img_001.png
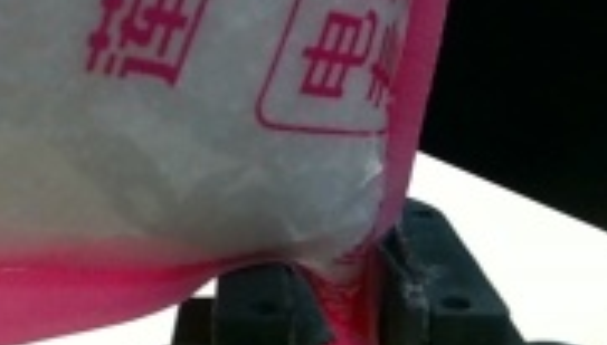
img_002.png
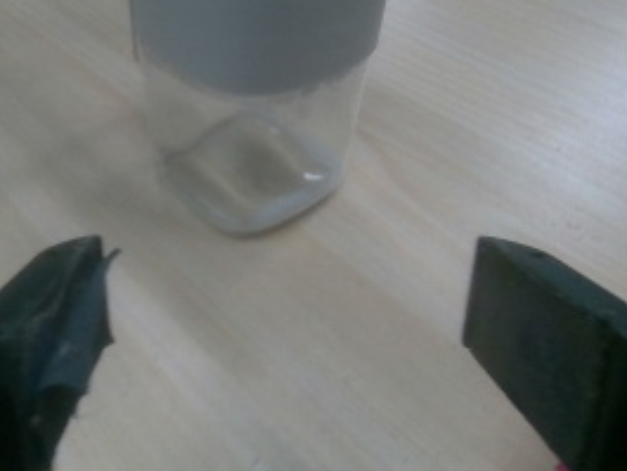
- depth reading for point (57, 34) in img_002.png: 292mm
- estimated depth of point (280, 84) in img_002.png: 158mm
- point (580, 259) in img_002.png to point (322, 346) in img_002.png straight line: 117mm
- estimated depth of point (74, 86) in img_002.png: 260mm
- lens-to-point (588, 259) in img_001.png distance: 297mm
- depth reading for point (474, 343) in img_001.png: 74mm
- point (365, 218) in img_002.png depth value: 223mm
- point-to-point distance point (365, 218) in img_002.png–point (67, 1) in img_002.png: 256mm
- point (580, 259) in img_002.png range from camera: 225mm
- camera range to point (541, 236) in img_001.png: 308mm
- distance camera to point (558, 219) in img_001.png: 325mm
